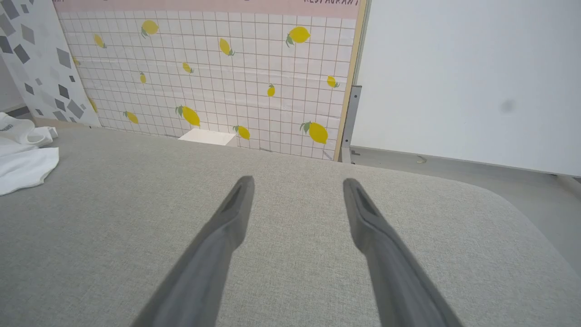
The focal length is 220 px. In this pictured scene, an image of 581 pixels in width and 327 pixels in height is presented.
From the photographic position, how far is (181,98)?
1.00 m

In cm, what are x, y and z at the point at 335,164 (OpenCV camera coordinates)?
(9.0, 0.3, 44.9)

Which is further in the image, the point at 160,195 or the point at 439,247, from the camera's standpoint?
the point at 160,195

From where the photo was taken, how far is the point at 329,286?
23.4cm

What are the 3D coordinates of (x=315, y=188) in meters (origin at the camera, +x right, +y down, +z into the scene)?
(0.042, 0.042, 0.371)

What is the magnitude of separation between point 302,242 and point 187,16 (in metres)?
0.92

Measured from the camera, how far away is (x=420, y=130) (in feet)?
3.43

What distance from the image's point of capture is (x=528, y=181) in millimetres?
1071

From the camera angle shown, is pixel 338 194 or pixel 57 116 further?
pixel 57 116

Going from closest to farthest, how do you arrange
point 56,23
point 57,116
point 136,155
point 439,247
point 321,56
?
point 439,247
point 136,155
point 321,56
point 56,23
point 57,116

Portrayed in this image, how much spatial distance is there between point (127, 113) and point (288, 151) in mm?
842

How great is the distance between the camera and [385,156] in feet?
3.80

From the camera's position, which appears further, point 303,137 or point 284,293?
point 303,137

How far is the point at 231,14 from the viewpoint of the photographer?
782 millimetres

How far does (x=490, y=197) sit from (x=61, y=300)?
627 millimetres

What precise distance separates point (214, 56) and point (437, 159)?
1.13 meters

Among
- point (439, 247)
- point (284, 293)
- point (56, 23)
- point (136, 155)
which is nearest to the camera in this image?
point (284, 293)

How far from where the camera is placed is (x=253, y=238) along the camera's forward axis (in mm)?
275

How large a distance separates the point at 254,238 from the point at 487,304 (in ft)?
0.88

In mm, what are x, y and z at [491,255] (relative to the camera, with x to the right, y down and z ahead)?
(263, 121, 283)

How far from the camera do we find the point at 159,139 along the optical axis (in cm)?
50.8

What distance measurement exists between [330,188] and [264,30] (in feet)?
2.23

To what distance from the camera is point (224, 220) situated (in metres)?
0.09
